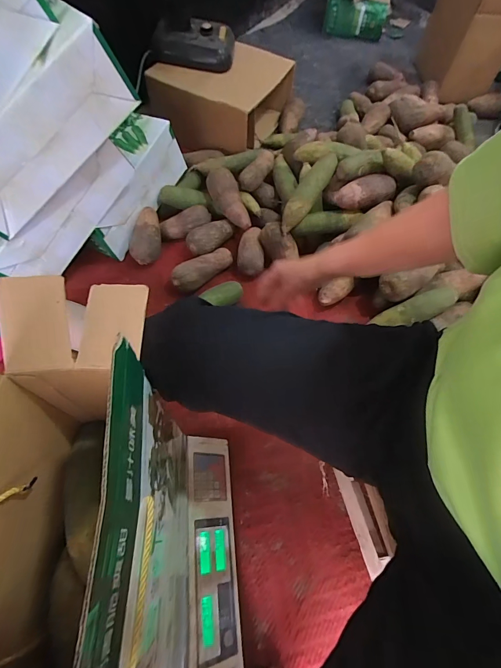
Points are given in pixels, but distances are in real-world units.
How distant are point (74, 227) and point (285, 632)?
84.6 cm

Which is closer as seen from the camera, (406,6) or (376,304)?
(376,304)

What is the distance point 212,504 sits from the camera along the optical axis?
1.856ft

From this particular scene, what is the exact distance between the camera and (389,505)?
0.36 m

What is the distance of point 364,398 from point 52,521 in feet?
1.20

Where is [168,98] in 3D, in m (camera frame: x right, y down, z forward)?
(-0.247, -0.709, 0.996)

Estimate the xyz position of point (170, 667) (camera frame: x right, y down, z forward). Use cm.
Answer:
(-10.1, 42.0, 41.7)

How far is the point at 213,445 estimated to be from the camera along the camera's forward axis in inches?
24.33

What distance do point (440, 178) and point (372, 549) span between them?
2.413 feet

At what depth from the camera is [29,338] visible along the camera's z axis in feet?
1.06

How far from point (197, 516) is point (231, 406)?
0.28 m

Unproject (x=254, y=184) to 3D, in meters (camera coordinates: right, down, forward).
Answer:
(0.011, -0.419, 0.926)

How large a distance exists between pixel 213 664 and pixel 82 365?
466 mm

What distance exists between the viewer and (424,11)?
64.13 inches

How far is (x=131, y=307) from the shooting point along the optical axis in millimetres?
356

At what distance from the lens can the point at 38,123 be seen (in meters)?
0.52

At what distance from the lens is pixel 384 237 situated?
42.4 centimetres

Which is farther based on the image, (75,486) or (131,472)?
(75,486)

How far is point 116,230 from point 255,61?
2.542ft

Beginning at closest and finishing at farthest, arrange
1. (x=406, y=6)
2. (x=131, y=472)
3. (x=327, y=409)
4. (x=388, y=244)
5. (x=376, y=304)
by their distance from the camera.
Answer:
(x=131, y=472)
(x=327, y=409)
(x=388, y=244)
(x=376, y=304)
(x=406, y=6)

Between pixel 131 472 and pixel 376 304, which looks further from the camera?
pixel 376 304

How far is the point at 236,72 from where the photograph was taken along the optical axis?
105.7 cm

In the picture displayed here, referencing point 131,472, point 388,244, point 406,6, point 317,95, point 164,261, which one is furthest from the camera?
point 406,6
